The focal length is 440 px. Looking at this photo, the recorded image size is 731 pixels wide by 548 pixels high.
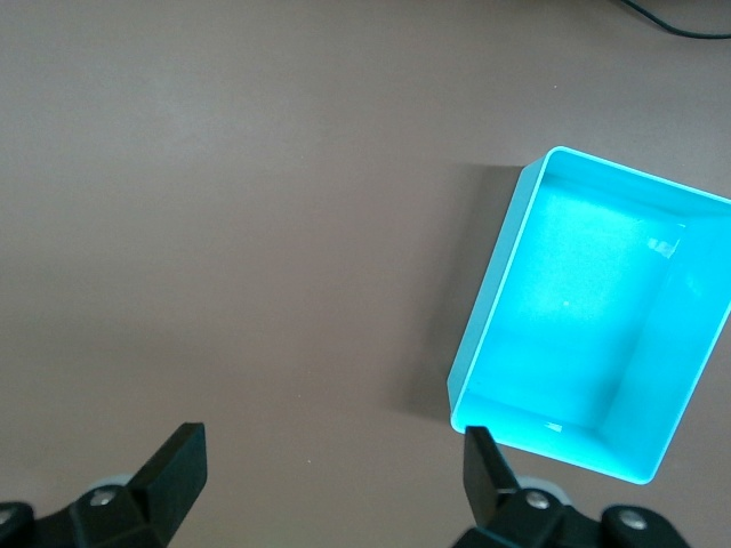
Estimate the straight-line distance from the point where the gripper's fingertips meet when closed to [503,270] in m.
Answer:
0.350

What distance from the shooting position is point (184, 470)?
13.2 cm

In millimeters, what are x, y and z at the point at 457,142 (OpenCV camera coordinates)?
(108, -162, 533)

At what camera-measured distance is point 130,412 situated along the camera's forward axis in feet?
1.972

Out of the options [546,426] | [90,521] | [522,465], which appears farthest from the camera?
[522,465]

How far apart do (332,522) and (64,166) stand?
1.946ft

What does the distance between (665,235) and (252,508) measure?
2.157 feet

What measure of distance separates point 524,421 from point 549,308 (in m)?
0.146

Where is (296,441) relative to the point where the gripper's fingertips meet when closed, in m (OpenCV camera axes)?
(-0.087, 0.167, 0.439)

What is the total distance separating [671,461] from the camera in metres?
0.595

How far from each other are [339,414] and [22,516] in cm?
51.5

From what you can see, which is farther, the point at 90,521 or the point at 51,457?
the point at 51,457

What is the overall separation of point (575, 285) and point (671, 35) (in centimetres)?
30.9

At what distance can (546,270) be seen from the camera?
553 mm

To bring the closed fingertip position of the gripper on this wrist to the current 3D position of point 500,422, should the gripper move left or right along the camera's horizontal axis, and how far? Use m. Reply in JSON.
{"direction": "right", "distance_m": 0.170}

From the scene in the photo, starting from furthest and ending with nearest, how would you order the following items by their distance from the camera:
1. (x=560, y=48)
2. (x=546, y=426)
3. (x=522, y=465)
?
(x=522, y=465)
(x=546, y=426)
(x=560, y=48)

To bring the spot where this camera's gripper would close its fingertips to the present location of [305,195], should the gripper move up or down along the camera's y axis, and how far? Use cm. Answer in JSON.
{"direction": "up", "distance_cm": 15.9}

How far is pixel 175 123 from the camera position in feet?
1.760

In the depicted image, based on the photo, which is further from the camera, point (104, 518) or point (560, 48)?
point (560, 48)

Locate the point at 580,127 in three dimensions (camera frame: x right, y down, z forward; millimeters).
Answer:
(255, -179, 528)

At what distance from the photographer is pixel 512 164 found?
53.7 cm

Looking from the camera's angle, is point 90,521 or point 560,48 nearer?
point 90,521

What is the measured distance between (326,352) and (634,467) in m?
0.386

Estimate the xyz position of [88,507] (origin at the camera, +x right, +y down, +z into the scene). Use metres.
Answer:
(-0.065, 0.054, 0.102)

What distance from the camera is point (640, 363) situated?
55.0 cm

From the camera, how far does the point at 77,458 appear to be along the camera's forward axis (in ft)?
2.016

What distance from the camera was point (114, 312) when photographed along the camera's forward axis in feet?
1.895
